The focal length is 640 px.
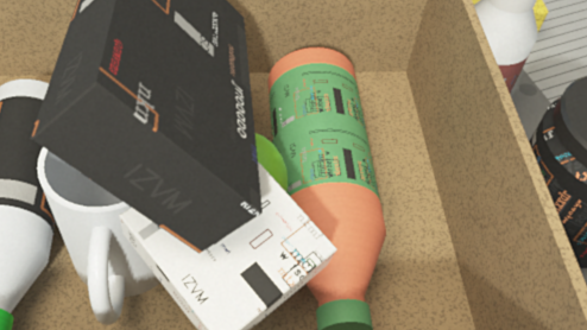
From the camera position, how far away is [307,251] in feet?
0.995

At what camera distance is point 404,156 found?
0.472m

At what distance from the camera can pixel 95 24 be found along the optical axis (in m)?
0.268

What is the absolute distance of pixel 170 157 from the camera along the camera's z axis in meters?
0.247

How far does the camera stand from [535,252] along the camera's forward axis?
31.7 cm

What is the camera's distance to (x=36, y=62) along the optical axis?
484mm
